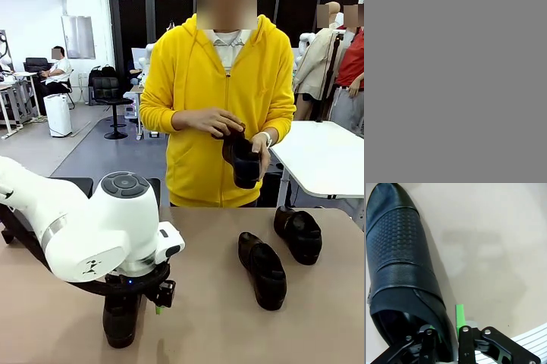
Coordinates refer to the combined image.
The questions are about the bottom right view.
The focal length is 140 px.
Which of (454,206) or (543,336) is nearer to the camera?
(454,206)

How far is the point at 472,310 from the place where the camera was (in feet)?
0.651

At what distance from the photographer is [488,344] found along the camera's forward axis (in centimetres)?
9.2

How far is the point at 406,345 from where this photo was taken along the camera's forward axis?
0.089 meters

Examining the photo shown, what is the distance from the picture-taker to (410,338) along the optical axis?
0.308ft

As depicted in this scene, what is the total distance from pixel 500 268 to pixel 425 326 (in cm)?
12.8

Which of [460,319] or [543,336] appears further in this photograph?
[543,336]

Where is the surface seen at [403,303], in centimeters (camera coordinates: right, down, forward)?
(-3.8, 2.2, 9.3)

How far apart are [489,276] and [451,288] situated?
5.6cm

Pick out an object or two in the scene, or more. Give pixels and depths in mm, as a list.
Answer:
- black loafer (398,258): 112 mm

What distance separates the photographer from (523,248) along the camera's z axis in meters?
0.180

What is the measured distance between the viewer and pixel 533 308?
196 mm

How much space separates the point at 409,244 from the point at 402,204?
0.200 feet

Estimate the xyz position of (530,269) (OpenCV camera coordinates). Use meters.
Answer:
(0.111, -0.006, 0.185)

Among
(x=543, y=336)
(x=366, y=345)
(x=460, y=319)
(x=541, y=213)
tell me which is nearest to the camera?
(x=460, y=319)

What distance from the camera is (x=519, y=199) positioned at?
0.168 meters

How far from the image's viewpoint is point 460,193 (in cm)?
16.9
